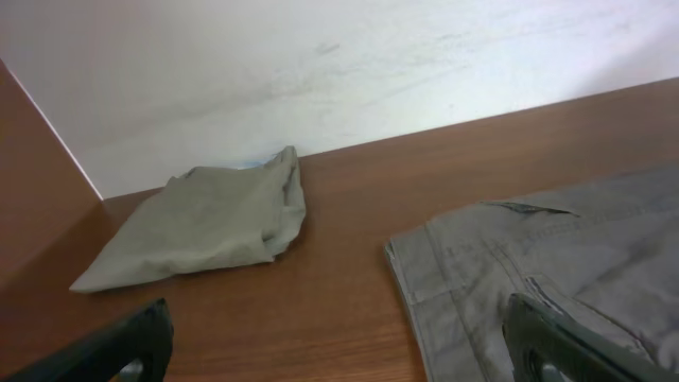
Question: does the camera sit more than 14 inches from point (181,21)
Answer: Yes

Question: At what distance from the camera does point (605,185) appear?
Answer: Approximately 14.9 inches

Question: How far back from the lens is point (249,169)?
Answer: Approximately 23.9 inches

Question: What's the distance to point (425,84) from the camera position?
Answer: Approximately 22.8 inches

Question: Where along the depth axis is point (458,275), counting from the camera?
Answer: Approximately 12.5 inches

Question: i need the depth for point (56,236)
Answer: Approximately 24.0 inches

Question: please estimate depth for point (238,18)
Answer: Approximately 21.1 inches

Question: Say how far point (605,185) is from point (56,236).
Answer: Approximately 33.1 inches

